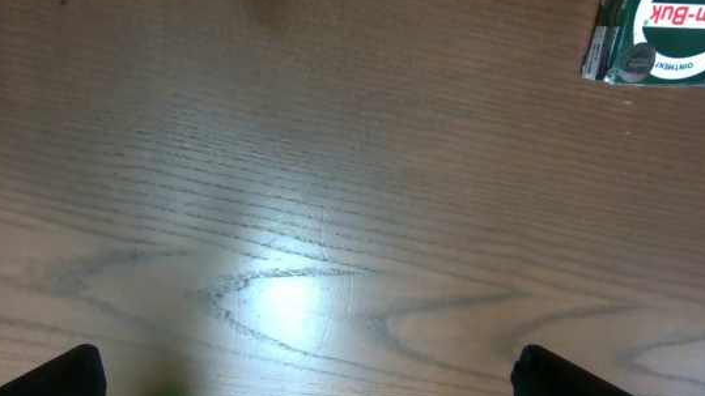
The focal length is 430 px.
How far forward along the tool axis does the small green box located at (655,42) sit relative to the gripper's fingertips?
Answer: About 6.1 in.
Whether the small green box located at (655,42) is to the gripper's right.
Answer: Yes.
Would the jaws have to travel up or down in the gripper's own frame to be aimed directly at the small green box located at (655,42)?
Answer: Up.
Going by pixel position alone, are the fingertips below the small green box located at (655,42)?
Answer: Yes.
